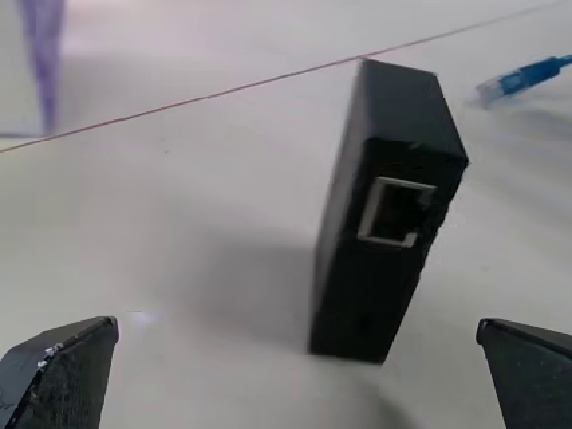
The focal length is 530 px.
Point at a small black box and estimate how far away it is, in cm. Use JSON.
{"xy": [401, 164], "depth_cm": 9.9}
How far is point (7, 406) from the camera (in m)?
0.06
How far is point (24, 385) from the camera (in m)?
0.07
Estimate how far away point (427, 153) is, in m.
0.10
